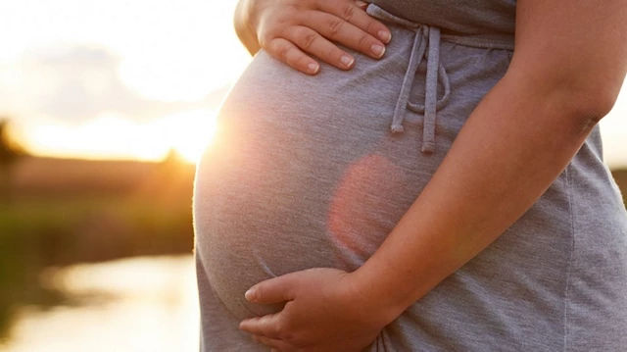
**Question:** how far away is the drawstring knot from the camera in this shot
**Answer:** 115.7 cm

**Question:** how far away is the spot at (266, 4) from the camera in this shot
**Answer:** 139.5 cm

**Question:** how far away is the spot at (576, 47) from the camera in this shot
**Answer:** 106.2 cm

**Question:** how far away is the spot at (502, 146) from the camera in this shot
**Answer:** 108.3 cm

